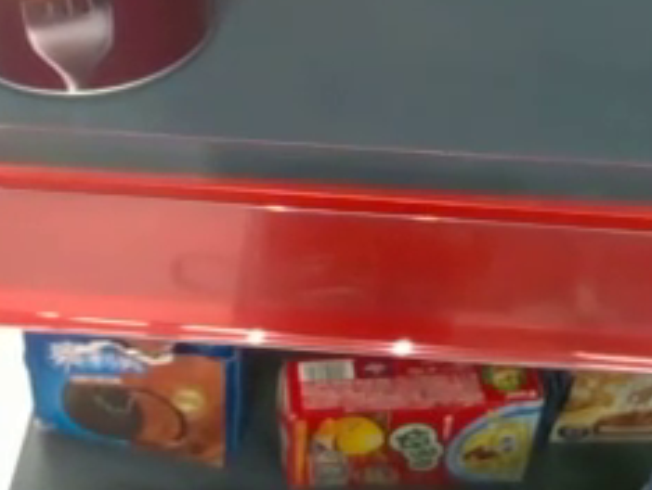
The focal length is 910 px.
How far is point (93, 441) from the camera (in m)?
0.629
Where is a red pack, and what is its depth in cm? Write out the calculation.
Location: (388, 419)
Opposite edges: (282, 423), (539, 416)
Span in the image = sqrt((539 - 282)**2 + (423 - 416)**2) = 257 px
Actual span ~ 15.8 cm
Depth = focal length * actual span / span in the image = 910 * 15.8 / 257 = 55.9 cm
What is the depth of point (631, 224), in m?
0.206
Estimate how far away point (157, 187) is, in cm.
21.0
